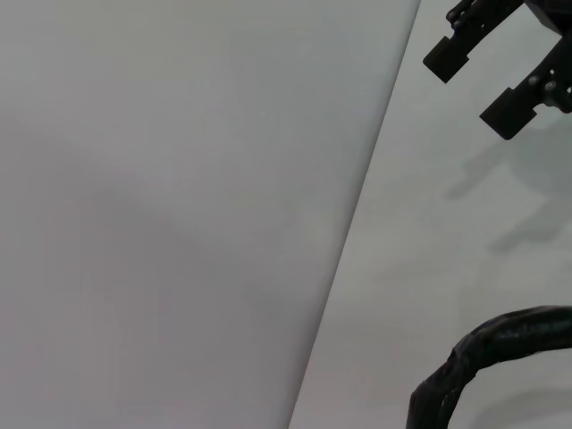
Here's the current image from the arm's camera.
Please report the distance between the lens and pixel (218, 259). about 39.2cm
depth check: pixel (504, 73) vs pixel (212, 261), which is farther pixel (504, 73)
Work out how far pixel (104, 399) is from the camera's viewpoint. about 32.2cm
Distance, pixel (212, 261) to pixel (104, 399)? about 11.4cm
Camera-to-pixel (459, 140) range? about 49.1cm
How far off is pixel (200, 146) from whoever took this picture? about 38.2cm
Please report the distance between the lens and pixel (88, 290). about 31.7cm
